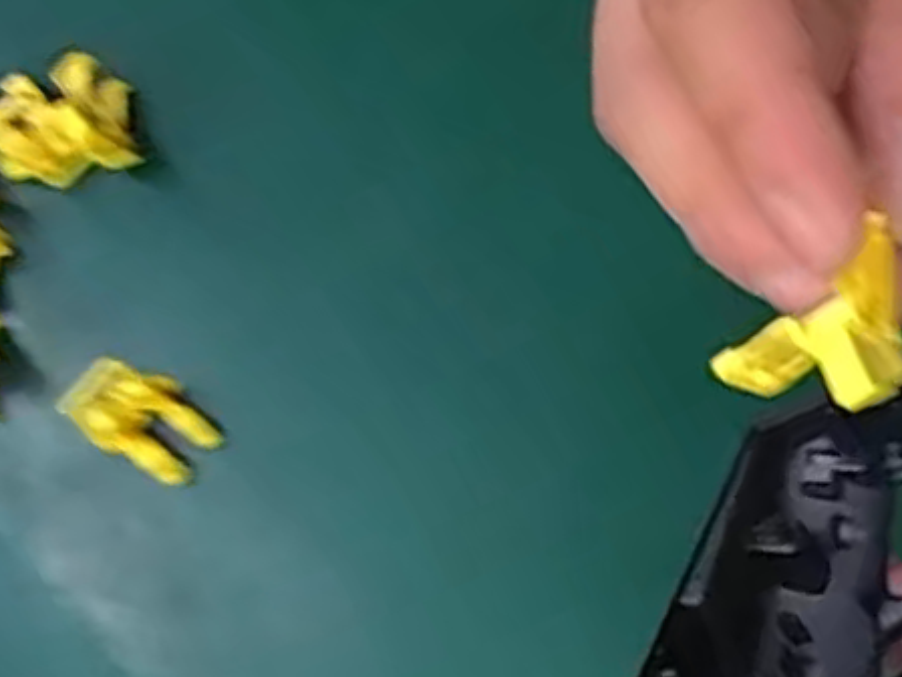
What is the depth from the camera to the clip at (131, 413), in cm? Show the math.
Edge pixels: (77, 379), (193, 479)
Actual span across the line of sight: about 4.0 cm
Span in pixels = sqrt((193 - 77)^2 + (479 - 379)^2) = 153 px
Focal length: about 1260 px
Distance = focal length * actual span / span in pixels = 1260 * 4.0 / 153 = 32.9 cm
